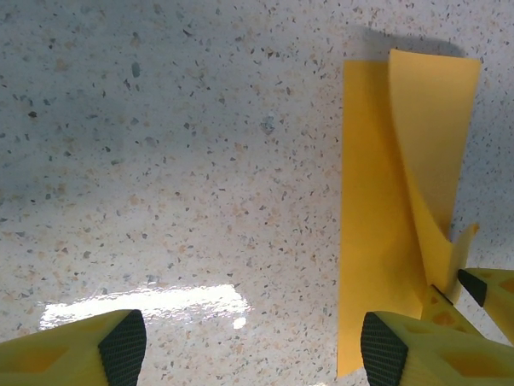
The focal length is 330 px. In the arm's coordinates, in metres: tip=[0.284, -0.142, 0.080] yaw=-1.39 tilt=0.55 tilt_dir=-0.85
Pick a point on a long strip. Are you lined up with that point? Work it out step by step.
Long strip: pixel (376, 213)
Spot straight below the gripper: (183, 250)
Error right in the picture ≈ 0.121 m
Error up in the picture ≈ 0.005 m
Picture right, in the arm's axes = (cos(yaw), sin(yaw)) = (cos(-1.39), sin(-1.39)) = (0.180, -0.984)
Picture up, in the arm's axes = (-sin(yaw), cos(yaw)) = (0.984, 0.180)
Move = error right × picture right + error up × picture up = 0.121 × (0.180, -0.984) + 0.005 × (0.984, 0.180) = (0.027, -0.118) m
Target = tip + move = (0.284, -0.142) + (0.027, -0.118) = (0.311, -0.260) m
Length of the move = √(0.027² + (-0.118)²) = 0.121 m
Lined up (within 0.02 m)? 0.121 ≥ 0.02, so no
